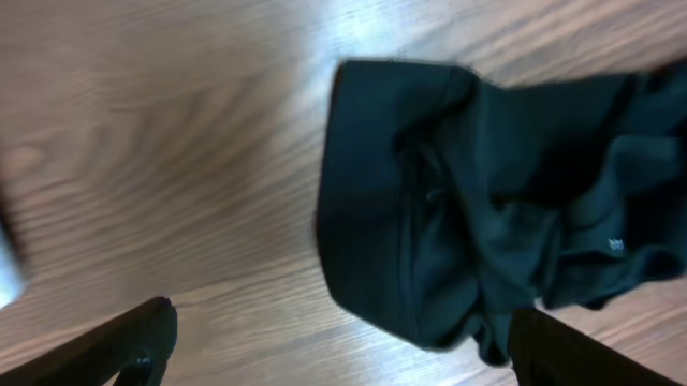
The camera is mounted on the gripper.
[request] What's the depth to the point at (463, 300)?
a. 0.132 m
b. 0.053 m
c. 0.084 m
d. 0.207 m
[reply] d.
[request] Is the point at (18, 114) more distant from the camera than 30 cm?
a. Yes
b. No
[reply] b.
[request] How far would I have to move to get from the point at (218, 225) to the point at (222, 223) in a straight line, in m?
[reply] 0.003 m
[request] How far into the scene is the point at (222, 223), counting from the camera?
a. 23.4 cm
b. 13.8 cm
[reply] a.
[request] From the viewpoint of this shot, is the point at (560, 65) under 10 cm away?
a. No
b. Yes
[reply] a.
